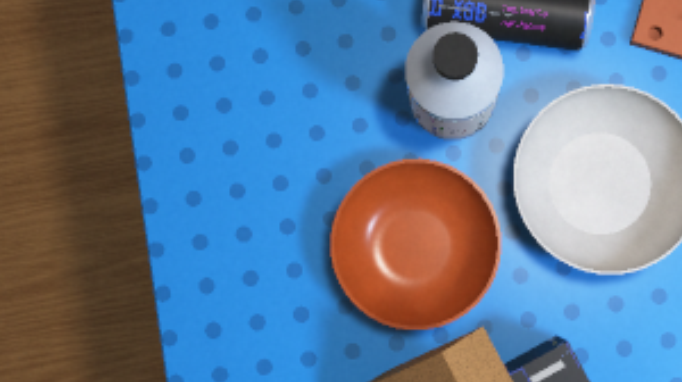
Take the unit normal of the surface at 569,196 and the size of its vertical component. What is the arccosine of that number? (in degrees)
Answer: 0
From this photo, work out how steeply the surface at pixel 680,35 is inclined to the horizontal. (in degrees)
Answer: 0
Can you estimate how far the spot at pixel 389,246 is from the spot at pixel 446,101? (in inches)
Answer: 6.6
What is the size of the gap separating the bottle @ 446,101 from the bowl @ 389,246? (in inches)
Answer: 0.9
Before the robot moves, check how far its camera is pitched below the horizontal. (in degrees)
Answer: 83
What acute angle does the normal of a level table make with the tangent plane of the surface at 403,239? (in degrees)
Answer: 90
